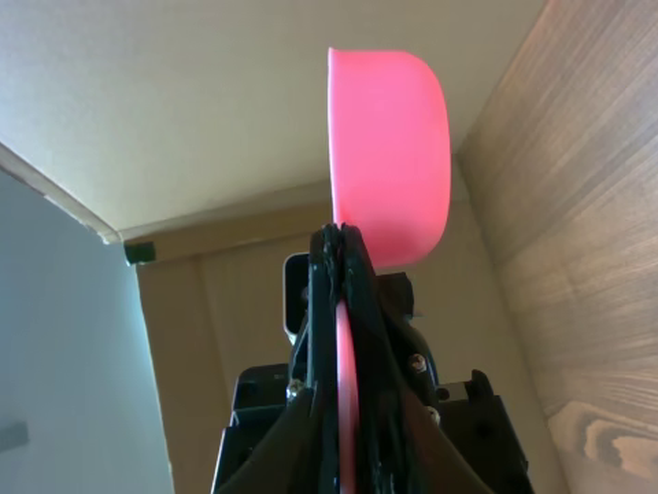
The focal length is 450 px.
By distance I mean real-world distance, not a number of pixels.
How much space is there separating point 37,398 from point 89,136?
1959 millimetres

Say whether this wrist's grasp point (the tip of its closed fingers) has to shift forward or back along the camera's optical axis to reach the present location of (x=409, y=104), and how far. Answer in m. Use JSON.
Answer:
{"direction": "forward", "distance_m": 0.025}

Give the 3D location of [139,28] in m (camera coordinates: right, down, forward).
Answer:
(-0.198, -0.229, 0.475)

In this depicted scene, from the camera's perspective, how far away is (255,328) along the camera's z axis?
0.938 m

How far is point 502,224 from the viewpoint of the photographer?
853mm

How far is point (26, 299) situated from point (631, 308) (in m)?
2.450

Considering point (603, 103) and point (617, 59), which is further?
point (603, 103)

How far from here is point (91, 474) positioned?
79.82 inches

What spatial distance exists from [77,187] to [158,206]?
156mm

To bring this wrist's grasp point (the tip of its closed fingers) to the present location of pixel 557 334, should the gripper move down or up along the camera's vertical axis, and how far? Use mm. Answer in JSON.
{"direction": "down", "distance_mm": 116}

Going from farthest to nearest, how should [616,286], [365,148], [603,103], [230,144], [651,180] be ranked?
[230,144], [616,286], [603,103], [651,180], [365,148]

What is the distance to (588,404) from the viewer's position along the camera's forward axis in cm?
69.6

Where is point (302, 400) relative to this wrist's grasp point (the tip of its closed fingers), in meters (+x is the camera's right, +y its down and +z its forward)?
(-0.011, -0.006, -0.011)

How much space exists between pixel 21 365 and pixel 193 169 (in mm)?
1913

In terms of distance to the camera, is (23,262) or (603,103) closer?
(603,103)

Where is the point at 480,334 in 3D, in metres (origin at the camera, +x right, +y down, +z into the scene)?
(0.316, 0.181, 0.906)

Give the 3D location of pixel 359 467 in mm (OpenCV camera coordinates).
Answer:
(6, 42, 84)

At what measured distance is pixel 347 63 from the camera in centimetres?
12.3

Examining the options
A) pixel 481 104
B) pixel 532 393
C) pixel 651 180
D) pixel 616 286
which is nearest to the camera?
pixel 651 180

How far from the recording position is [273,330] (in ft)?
3.067

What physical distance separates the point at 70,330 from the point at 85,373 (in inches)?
8.64

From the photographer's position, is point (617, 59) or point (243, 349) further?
point (243, 349)

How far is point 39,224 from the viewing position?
7.408 ft

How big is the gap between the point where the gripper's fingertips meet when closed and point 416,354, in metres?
0.055

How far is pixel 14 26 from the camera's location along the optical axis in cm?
44.5

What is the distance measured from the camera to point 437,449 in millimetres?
65

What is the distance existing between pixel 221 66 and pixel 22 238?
2169mm
